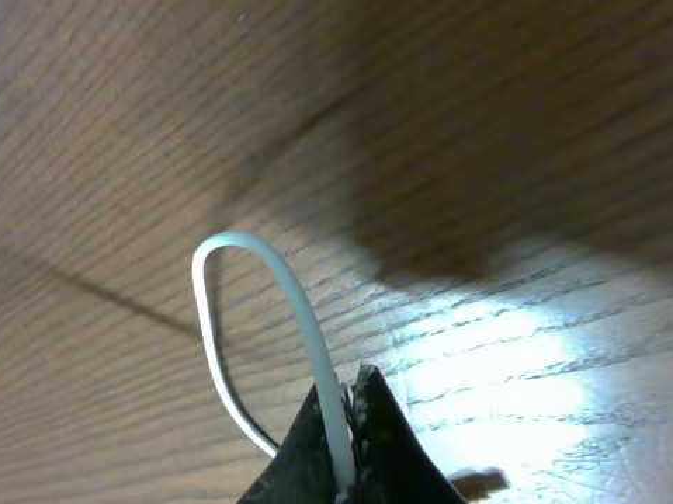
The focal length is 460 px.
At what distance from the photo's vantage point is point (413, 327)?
0.123 metres

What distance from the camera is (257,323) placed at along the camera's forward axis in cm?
13.9

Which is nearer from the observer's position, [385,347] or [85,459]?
[385,347]

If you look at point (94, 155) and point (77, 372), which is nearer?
point (94, 155)

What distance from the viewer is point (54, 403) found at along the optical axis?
0.611 feet

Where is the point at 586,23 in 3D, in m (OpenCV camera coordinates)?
(0.050, -0.046, 0.090)

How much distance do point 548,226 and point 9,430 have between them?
0.773 ft

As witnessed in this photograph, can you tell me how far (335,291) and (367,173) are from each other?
0.034 metres

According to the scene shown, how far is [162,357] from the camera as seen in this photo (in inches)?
6.19

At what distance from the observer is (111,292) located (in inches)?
6.11

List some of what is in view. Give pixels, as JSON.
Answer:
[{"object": "white cord", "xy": [278, 266]}]

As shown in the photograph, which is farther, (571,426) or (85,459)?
(85,459)

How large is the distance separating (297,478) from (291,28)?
0.319 ft

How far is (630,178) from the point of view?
0.096 metres

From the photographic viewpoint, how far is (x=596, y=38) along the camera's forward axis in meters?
0.090

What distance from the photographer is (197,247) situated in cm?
13.8

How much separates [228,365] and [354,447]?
0.303 feet

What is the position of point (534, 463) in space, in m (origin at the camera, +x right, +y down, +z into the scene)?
(0.054, 0.058, 0.124)
